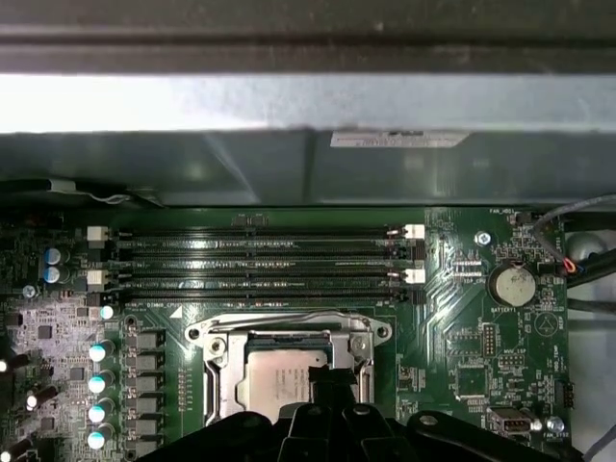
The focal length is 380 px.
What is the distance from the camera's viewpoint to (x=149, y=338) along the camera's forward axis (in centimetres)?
18.3

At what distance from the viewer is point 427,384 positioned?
7.52 inches

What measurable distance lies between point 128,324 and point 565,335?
0.223m

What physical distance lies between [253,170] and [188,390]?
5.08 inches

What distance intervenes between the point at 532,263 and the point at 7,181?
23.4 cm

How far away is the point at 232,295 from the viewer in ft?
0.622

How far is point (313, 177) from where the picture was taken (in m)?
0.128

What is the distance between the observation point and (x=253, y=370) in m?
0.183

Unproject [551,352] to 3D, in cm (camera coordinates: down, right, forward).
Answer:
(6.0, 12.5, 19.3)

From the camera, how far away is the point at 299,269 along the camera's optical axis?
19.0cm

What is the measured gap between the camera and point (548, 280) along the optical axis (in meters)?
0.195

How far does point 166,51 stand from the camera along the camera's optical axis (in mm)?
44

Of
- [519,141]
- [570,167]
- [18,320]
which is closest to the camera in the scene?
[519,141]

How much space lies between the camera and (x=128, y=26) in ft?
0.140

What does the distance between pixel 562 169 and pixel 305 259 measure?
0.113 metres

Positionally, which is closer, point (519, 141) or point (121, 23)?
point (121, 23)

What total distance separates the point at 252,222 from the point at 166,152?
0.283 ft

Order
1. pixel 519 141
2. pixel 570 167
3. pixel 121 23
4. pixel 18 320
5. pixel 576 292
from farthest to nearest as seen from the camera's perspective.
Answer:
pixel 576 292
pixel 18 320
pixel 570 167
pixel 519 141
pixel 121 23

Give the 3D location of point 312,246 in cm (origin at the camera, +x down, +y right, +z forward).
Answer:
(0.5, 0.2, 19.1)

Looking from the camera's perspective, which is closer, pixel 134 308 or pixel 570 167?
pixel 570 167

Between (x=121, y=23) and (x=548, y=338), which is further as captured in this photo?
(x=548, y=338)

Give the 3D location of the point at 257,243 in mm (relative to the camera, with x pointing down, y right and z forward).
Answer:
(4, -25, 191)

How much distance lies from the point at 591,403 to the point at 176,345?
225mm
